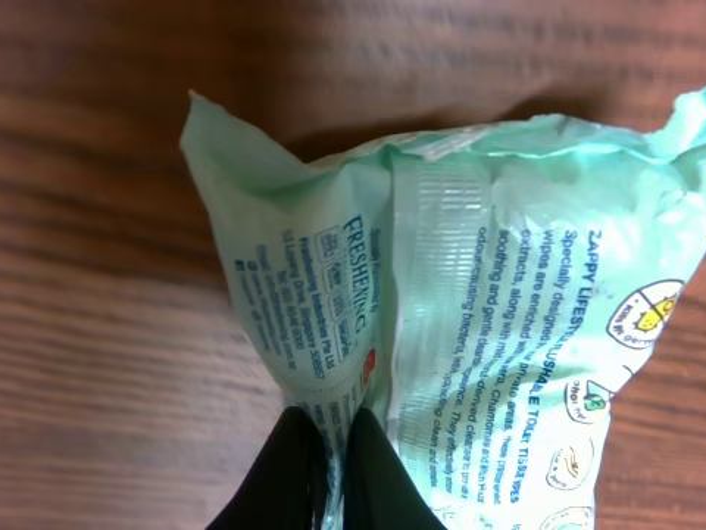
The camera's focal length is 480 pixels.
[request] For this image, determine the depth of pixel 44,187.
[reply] Roughly 8.4 centimetres from the viewpoint.
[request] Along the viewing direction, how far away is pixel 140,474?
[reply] About 11.5 centimetres from the camera.
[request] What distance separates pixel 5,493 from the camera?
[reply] Close to 11.2 centimetres.
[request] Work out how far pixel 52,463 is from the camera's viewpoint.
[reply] Pixel 52,463 sits about 11.0 centimetres away.
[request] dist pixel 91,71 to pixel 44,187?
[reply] roughly 2.3 centimetres
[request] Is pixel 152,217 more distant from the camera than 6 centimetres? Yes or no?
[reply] Yes
